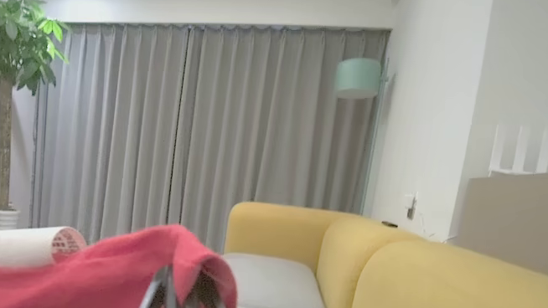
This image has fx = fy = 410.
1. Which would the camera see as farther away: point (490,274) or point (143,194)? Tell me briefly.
My answer is point (143,194).
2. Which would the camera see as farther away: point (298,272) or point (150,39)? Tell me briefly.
My answer is point (150,39).
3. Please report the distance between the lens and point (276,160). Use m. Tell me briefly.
3.46 meters.
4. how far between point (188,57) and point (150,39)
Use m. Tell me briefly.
They're about 0.37 meters apart.
